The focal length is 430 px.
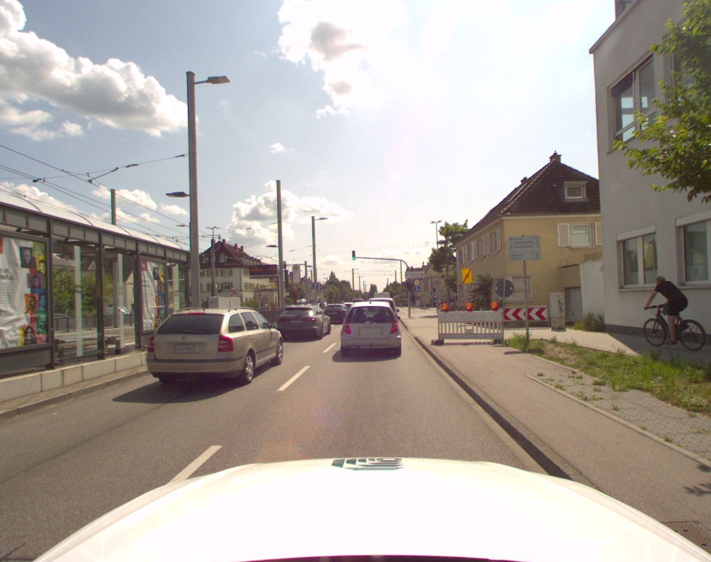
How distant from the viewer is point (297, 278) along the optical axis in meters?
29.7

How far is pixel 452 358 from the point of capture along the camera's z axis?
1058 cm

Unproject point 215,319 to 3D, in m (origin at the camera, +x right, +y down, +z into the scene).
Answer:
(-2.44, 0.68, 7.52)

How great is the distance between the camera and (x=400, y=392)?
7.23 m

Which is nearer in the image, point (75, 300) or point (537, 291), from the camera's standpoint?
point (75, 300)

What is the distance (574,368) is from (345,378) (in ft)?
14.6

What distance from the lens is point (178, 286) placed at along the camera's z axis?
12.5m

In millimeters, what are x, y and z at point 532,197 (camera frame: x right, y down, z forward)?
(10369, -4789, 25167)

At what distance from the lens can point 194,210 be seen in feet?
46.4

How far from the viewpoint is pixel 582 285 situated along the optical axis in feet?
58.7

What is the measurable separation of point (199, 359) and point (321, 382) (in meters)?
2.35

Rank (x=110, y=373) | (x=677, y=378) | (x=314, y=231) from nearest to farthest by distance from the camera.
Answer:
1. (x=677, y=378)
2. (x=110, y=373)
3. (x=314, y=231)

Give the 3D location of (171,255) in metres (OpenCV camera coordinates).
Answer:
(-5.12, -0.69, 12.04)

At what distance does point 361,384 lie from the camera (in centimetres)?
802

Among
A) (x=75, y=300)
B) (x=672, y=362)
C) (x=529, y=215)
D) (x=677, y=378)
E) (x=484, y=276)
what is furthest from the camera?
(x=484, y=276)

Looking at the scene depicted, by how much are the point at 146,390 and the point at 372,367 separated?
4837 millimetres

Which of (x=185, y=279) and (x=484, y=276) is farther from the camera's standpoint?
(x=484, y=276)

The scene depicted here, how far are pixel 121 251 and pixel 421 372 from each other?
8671 millimetres

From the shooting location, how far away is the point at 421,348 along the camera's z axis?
1446 cm

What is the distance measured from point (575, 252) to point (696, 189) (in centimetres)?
2085

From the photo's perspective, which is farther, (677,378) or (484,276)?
(484,276)

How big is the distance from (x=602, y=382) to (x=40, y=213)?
378 inches

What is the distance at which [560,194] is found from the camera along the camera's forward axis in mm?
25195
